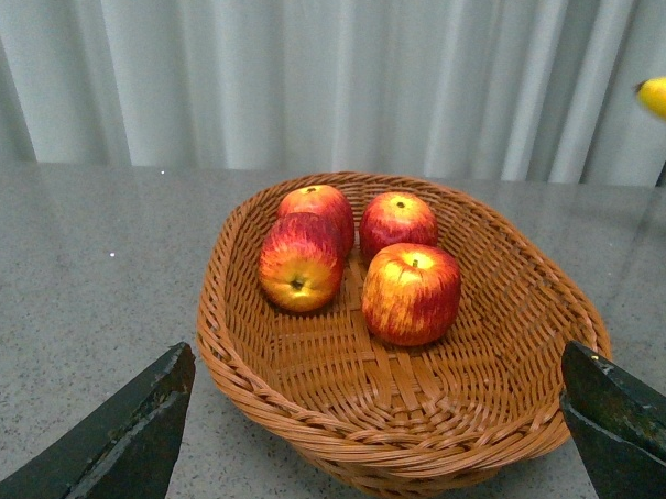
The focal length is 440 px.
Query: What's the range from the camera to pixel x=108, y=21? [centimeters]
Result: 57.2
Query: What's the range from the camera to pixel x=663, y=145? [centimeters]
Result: 64.6
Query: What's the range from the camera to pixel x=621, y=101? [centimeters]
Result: 64.0
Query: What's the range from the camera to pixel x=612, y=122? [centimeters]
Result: 65.6
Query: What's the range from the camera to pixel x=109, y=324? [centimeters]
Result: 34.1
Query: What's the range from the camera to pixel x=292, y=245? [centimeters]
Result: 31.4
